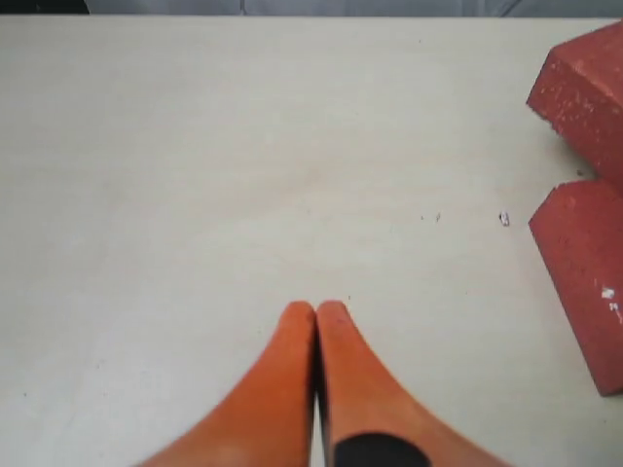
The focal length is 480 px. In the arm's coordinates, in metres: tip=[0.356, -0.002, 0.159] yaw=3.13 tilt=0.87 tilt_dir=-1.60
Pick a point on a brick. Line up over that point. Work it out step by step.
Brick: at (576, 226)
Spot straight below the gripper: (305, 418)
Error right in the image ≈ 0.156 m
Error up in the image ≈ 0.099 m
Image right, in the arm's axes = (cos(yaw), sin(yaw)) = (cos(3.13), sin(3.13)) = (-1.000, 0.012)
Image up, in the arm's axes = (-sin(yaw), cos(yaw)) = (-0.012, -1.000)
Move = error right × image right + error up × image up = 0.156 × (-1.000, 0.012) + 0.099 × (-0.012, -1.000) = (-0.157, -0.097) m
Goal = tip + move = (0.356, -0.002) + (-0.157, -0.097) = (0.199, -0.099) m
Length of the move = √((-0.157)² + (-0.097)²) = 0.185 m
Lined up before the move (within 0.02 m)? 0.185 ≥ 0.02, so no
